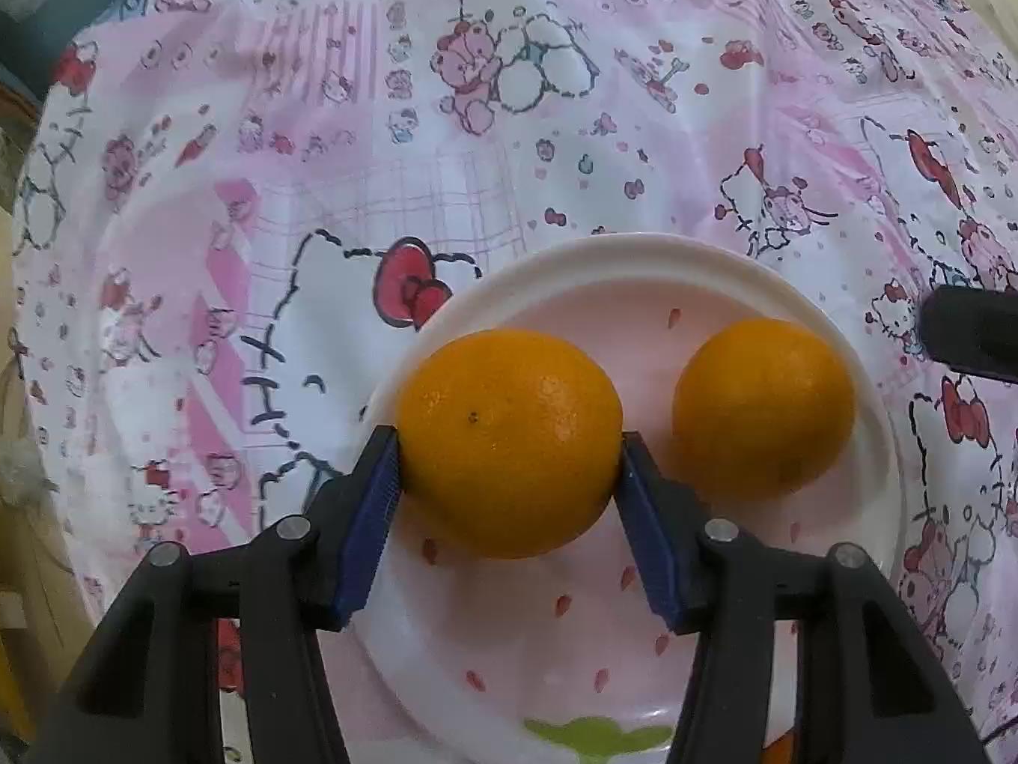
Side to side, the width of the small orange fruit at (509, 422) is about 5 cm.
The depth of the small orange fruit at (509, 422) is 10 cm.
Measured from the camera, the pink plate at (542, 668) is 13 cm away.
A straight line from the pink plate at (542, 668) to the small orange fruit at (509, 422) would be 10 cm long.
